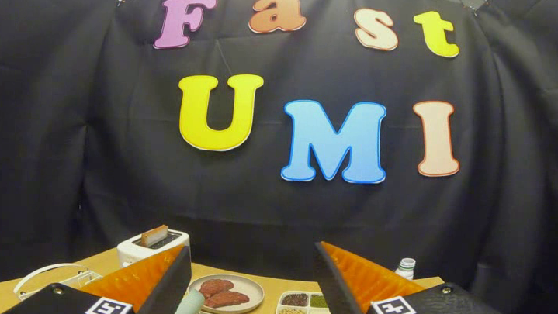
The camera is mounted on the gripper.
est. distance the small bottle @ (406, 267) to the white toaster @ (150, 245) (meters): 0.609
depth of the white toaster @ (150, 245) (meters): 0.546
estimated depth of the point at (406, 204) (meters): 0.791
viewer distance to the small bottle @ (406, 267) (meters): 0.465
the point at (269, 239) depth value (meters): 0.819
the point at (349, 78) camera range (meters): 0.839
the point at (59, 233) range from camera (meters): 0.689
